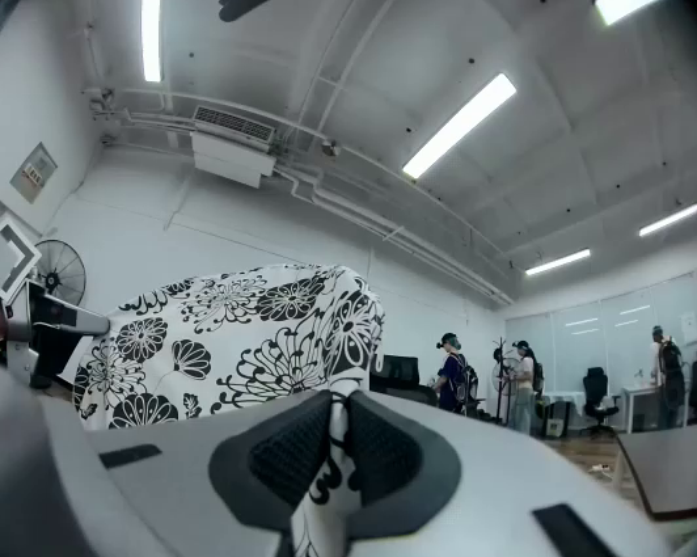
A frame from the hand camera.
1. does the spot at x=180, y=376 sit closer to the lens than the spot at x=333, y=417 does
no
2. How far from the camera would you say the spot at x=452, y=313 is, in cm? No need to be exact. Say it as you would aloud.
two hundred thirty-nine centimetres
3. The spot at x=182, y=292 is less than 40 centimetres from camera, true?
yes
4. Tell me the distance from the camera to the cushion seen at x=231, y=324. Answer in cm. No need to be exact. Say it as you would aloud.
nineteen centimetres
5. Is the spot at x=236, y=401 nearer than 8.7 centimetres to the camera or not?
no
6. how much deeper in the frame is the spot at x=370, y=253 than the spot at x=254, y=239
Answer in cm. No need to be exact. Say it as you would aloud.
forty-seven centimetres
